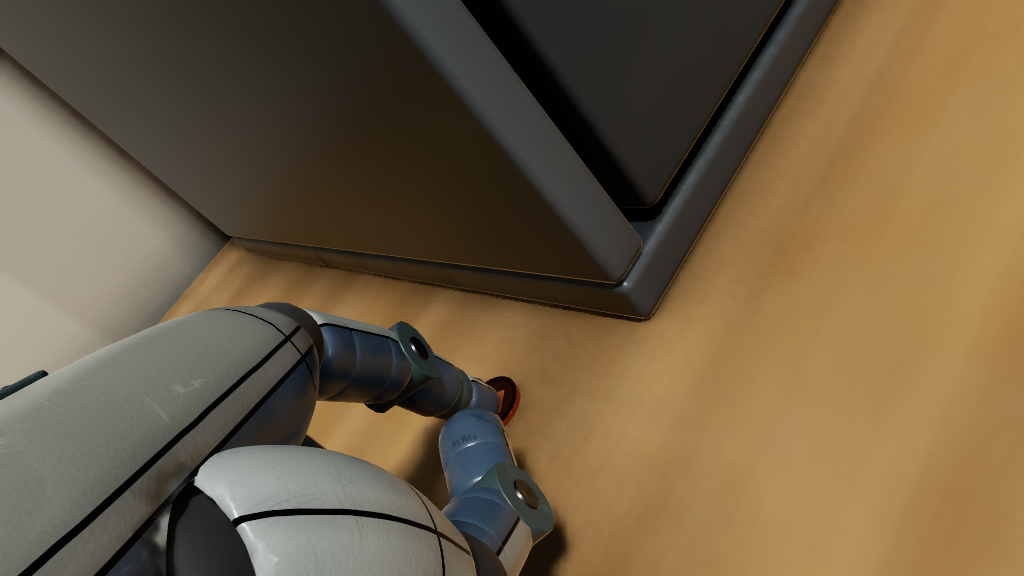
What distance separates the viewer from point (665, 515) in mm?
153

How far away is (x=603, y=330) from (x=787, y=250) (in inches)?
2.05

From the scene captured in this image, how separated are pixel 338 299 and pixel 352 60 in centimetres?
17.2

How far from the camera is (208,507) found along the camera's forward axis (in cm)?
7.8

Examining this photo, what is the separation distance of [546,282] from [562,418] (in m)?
0.041

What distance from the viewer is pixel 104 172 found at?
18.07 inches

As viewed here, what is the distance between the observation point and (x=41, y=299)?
0.445 meters

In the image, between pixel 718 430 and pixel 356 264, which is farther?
pixel 356 264

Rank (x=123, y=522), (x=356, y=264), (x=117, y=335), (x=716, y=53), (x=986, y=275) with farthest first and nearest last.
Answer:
(x=117, y=335), (x=356, y=264), (x=716, y=53), (x=986, y=275), (x=123, y=522)

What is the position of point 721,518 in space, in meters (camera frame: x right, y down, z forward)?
(0.041, 0.045, 0.145)

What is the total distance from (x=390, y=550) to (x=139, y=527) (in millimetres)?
29

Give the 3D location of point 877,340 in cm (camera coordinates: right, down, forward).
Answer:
(7.4, 1.1, 14.9)

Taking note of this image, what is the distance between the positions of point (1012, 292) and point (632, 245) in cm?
8.0

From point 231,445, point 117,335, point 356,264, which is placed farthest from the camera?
point 117,335

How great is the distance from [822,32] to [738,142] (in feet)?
0.182

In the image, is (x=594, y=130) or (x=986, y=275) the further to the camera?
(x=594, y=130)

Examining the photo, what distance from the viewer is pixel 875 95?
19.6cm

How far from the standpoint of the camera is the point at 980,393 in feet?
0.427

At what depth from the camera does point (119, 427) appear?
7.6cm

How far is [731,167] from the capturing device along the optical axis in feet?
0.677

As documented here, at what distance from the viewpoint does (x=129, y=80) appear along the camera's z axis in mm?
279

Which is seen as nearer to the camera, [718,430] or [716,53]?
[718,430]

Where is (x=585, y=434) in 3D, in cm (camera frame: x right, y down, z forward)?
(1.8, 3.6, 18.1)
